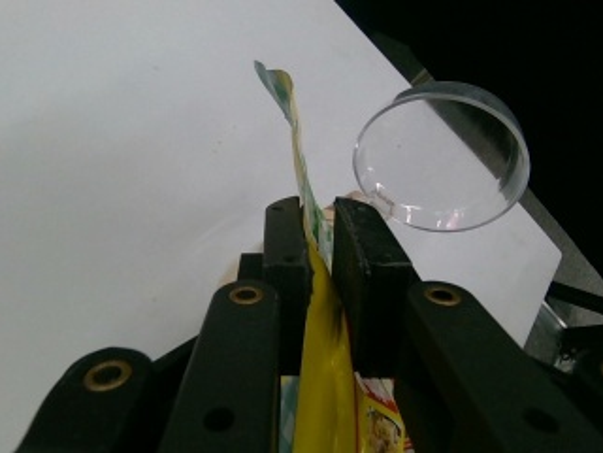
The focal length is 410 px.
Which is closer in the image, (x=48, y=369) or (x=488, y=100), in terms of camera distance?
(x=488, y=100)

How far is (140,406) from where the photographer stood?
0.05m

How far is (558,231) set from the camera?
4.951ft

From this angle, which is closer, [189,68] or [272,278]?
[272,278]

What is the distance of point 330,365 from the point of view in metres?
0.09

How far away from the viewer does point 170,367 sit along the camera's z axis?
2.64 inches

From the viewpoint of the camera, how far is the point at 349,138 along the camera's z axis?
38.3 centimetres

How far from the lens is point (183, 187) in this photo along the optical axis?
0.29 meters

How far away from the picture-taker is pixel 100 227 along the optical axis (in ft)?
0.85

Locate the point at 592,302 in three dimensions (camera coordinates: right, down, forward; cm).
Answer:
(88.1, 23.2, 128.6)

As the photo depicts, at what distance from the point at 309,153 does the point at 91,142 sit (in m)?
0.17

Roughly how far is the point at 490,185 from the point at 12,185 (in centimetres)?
27.5

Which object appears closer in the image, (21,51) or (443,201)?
(443,201)

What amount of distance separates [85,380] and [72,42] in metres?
0.32

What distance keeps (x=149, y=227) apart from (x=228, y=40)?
0.615 ft

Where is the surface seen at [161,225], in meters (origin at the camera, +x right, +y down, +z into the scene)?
(-0.098, -0.001, 0.278)

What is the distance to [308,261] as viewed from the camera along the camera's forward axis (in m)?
0.09
